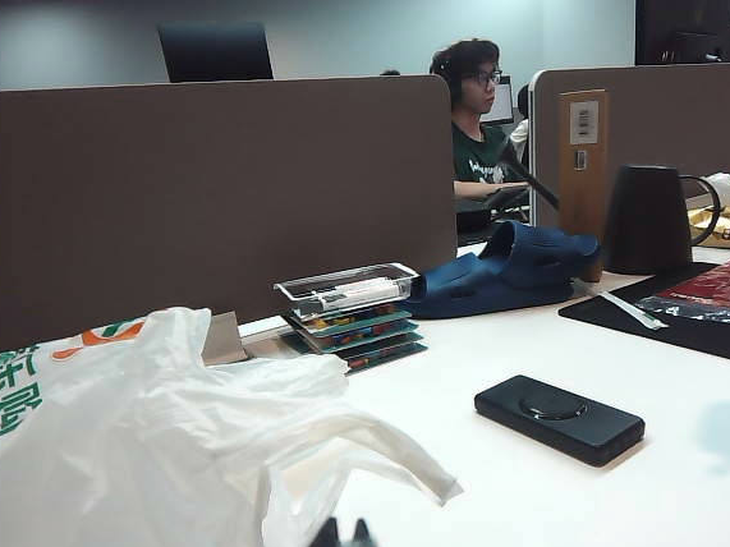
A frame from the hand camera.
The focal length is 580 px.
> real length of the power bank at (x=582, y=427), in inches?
5.5 inches end to end.
